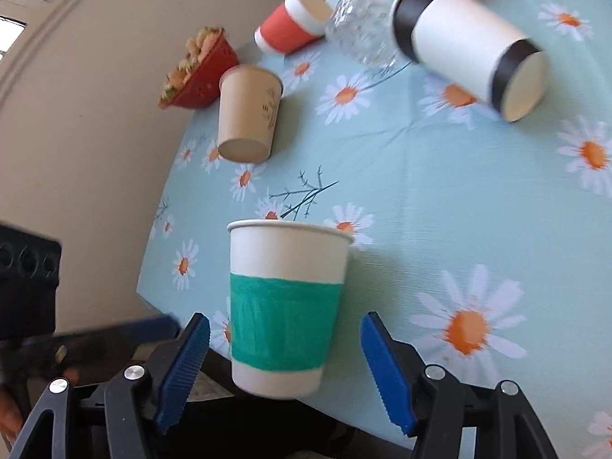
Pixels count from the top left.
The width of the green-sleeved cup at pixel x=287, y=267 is 2.2 in.
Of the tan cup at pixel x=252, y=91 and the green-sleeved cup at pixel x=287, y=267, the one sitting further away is the tan cup.
